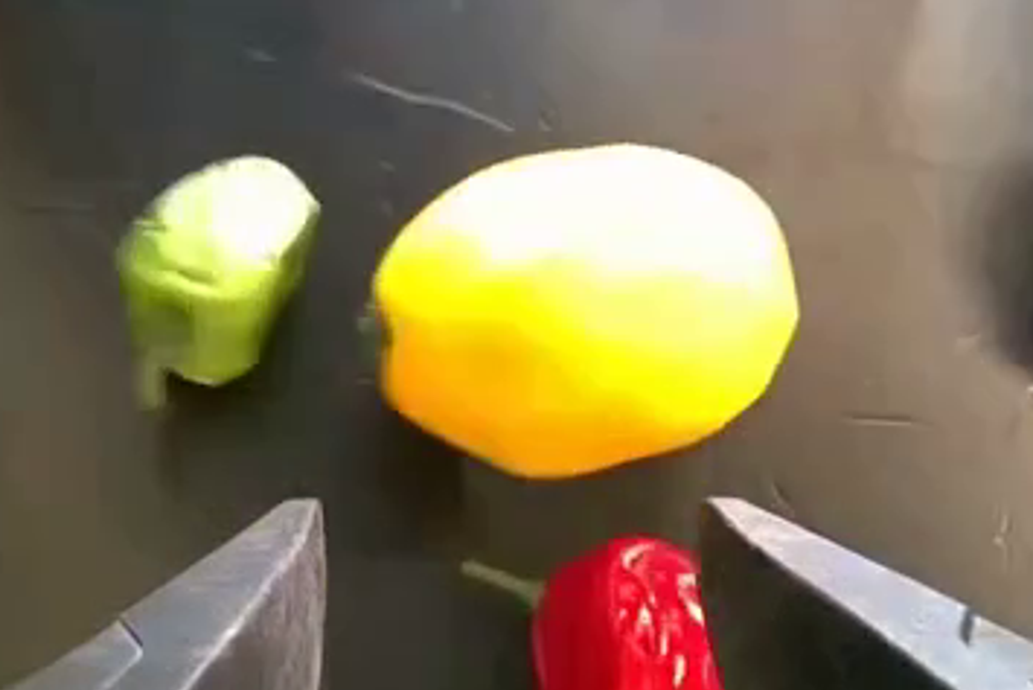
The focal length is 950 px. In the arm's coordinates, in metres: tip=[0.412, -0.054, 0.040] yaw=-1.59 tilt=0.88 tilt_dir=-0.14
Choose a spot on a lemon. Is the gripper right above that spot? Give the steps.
Lemon: pixel (583, 304)
Where the gripper would land: (462, 639)
Error right in the image ≈ 0.008 m
Error up in the image ≈ 0.033 m
Image right, in the arm's axes = (cos(yaw), sin(yaw)) = (cos(-1.59), sin(-1.59)) = (-0.019, -1.000)
Image up, in the arm's axes = (-sin(yaw), cos(yaw)) = (1.000, -0.019)
Move = error right · image right + error up · image up = 0.008 · (-0.019, -1.000) + 0.033 · (1.000, -0.019) = (0.033, -0.009) m
New position = tip + move = (0.412, -0.054) + (0.033, -0.009) = (0.445, -0.063) m
Length of the move = √(0.033² + (-0.009)²) = 0.034 m
Lined up (within 0.02 m)? 0.034 ≥ 0.02, so no
